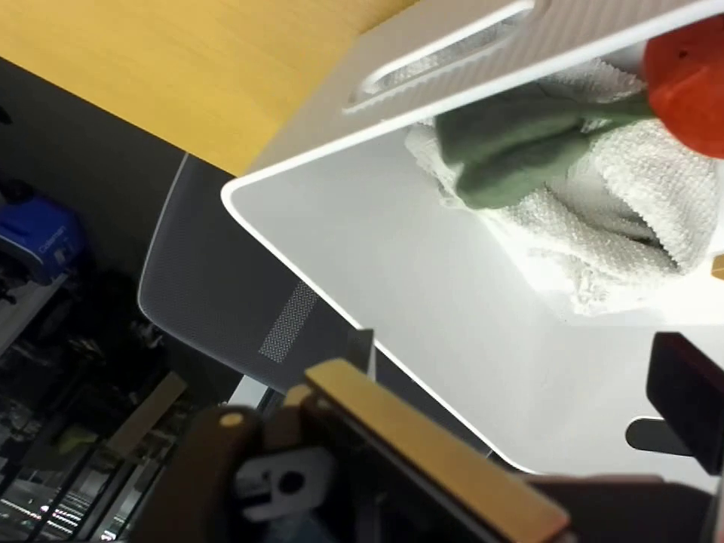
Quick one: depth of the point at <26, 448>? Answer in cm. 412.4 cm.
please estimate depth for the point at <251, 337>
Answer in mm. 760 mm.
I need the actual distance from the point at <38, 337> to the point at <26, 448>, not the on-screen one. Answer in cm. 78.2 cm.
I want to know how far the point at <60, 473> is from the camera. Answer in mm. 4137 mm.
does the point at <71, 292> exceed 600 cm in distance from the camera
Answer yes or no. No.
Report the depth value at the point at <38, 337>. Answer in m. 4.155 m.
